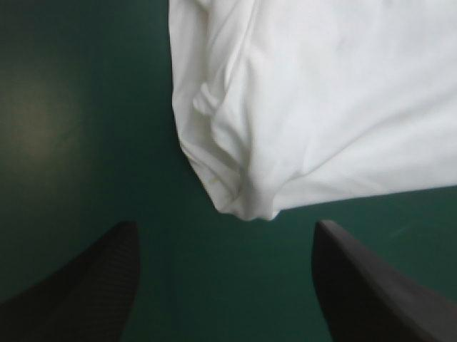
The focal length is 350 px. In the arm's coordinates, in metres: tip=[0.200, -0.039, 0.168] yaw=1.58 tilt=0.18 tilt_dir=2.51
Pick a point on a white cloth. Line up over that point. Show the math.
White cloth: pixel (308, 102)
Where the gripper would land: (212, 179)
Offset right in the image ≈ 0.050 m
Offset up in the image ≈ 0.042 m
Image right, in the arm's axes = (cos(yaw), sin(yaw)) = (cos(1.58), sin(1.58)) = (-0.009, 1.000)
Image up, in the arm's axes = (-sin(yaw), cos(yaw)) = (-1.000, -0.009)
Move = offset right × image right + offset up × image up = 0.050 × (-0.009, 1.000) + 0.042 × (-1.000, -0.009) = (-0.042, 0.050) m
Target = tip + move = (0.200, -0.039) + (-0.042, 0.050) = (0.158, 0.011) m
Length of the move = √((-0.042)² + 0.050²) = 0.065 m
Lined up to begin with (within 0.02 m)? 0.065 ≥ 0.02, so no
